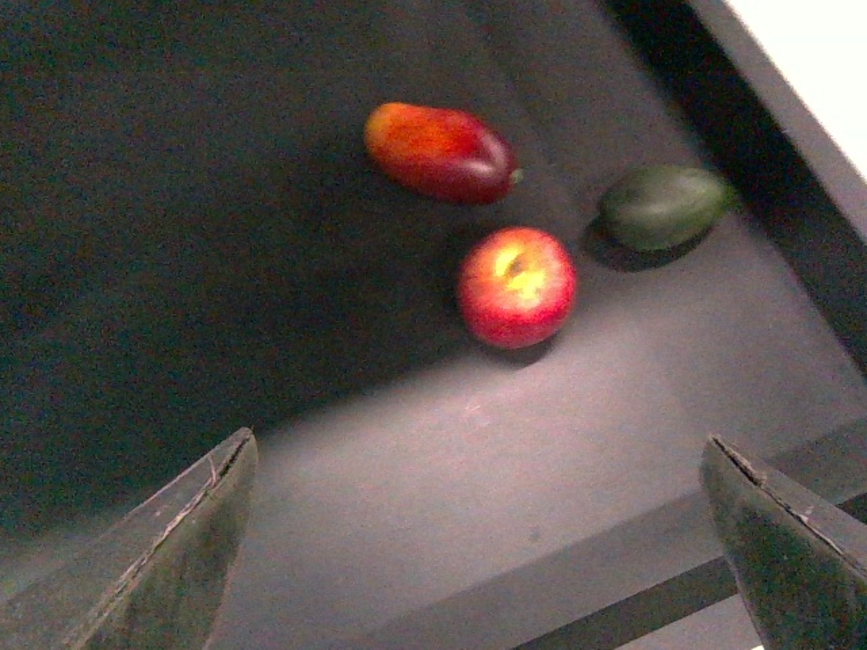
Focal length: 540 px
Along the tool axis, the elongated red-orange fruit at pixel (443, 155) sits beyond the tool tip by 333 mm.
